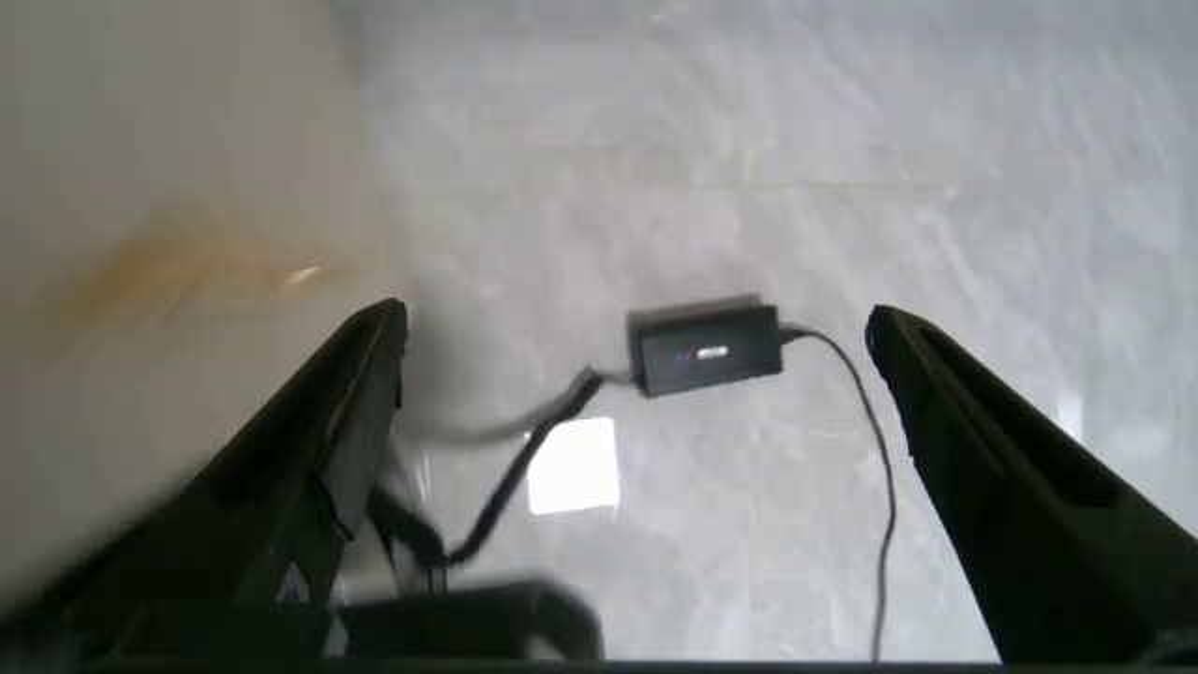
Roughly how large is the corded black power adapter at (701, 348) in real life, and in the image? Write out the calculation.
True size ≈ 20.0 cm
Opposite edges: (634, 360), (779, 336)
Apparent size = √((779 − 634)² + (360 − 336)²) = 147 px
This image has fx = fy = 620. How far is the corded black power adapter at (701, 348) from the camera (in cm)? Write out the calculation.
Depth = focal length × true size / apparent size = 620 × 20.0 / 147 = 84.4 cm
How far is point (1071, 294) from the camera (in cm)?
96.1
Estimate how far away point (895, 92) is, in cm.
89.1
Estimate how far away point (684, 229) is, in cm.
85.1
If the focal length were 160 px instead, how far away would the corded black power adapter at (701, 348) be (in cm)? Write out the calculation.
Depth = focal length × true size / apparent size = 160 × 20.0 / 147 = 21.8 cm
